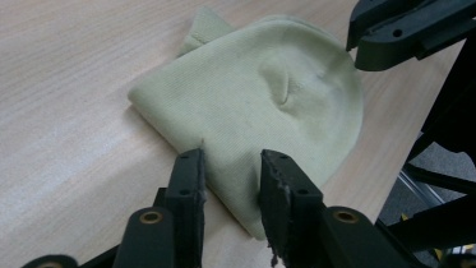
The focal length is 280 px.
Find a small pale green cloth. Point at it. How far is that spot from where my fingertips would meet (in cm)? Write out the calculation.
Where the fingertips would meet: pixel (233, 171), depth ≈ 11.4 cm
Small pale green cloth: pixel (259, 89), depth ≈ 12.2 cm
Ahead = object depth − fingertip depth = 12.2 − 11.4 = 0.8 cm
Right of the fingertips ≈ 1.3 cm
Down from the fingertips ≈ -3.5 cm
Straight-line distance = √(ahead² + right² + down²) = √(0.8² + 1.3² + (-3.5)²) = 3.8 cm
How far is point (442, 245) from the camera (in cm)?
35.4
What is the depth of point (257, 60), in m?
0.131
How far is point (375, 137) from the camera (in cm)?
16.9
